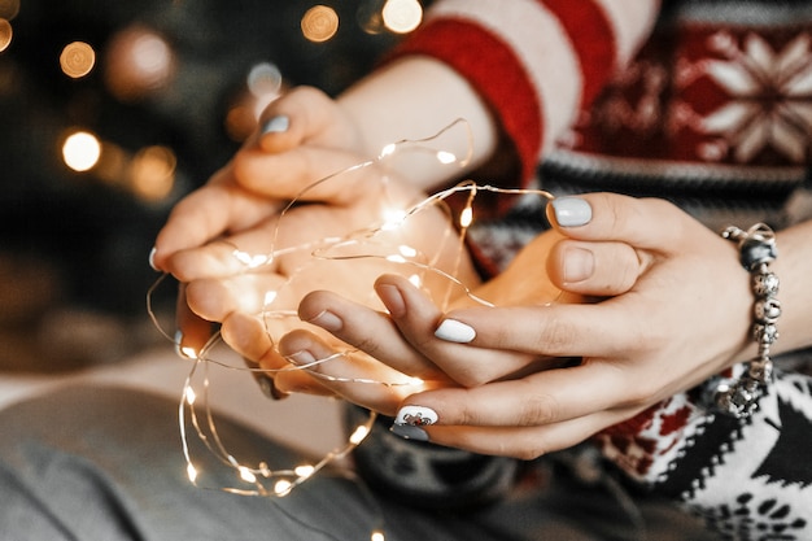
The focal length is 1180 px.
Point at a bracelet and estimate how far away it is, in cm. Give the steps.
Pixel: (763, 322)
Edges: (740, 418), (763, 223)
Size in pixels = √((763 − 740)² + (418 − 223)²) = 196 px
Physical size ≈ 6.3 cm
Distance = focal length × physical size ÷ size in pixels = 1180 × 6.3 ÷ 196 = 37.9 cm
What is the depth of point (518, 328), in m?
0.335
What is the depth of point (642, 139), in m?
0.510
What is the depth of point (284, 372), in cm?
38.0
